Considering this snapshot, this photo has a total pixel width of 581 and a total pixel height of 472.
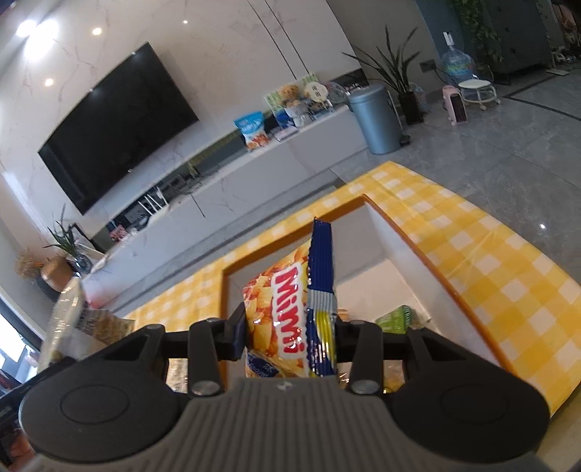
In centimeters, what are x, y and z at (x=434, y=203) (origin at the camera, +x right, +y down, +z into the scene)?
(24.9, -7.0, 41.0)

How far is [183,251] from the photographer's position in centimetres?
183.9

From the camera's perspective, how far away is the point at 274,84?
160.6 cm

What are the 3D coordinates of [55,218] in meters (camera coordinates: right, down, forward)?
(-1.996, -0.234, 1.717)

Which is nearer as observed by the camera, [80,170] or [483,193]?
[483,193]

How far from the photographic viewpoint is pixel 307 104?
5.320ft

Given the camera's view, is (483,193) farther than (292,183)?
No

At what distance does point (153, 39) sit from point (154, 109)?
1.735 ft

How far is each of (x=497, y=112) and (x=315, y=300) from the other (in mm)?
2005

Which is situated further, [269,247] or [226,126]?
[226,126]

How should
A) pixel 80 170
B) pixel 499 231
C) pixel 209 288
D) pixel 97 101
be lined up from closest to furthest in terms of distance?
pixel 499 231
pixel 209 288
pixel 97 101
pixel 80 170

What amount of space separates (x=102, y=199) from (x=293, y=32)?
187.5 centimetres

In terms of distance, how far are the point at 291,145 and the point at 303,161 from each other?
13.2cm

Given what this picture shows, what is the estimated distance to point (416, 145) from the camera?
4.592 ft

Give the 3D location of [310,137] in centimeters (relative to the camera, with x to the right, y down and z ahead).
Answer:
(14.8, -66.7, 159.0)

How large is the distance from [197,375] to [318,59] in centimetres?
199.3

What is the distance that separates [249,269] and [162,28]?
188.1 cm

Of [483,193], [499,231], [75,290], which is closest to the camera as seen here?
[75,290]

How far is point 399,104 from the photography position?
164.6 cm

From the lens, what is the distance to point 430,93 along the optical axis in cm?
173.8

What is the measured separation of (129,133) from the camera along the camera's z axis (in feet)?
4.910

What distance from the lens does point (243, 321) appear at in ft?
0.343

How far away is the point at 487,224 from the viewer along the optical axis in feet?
1.044
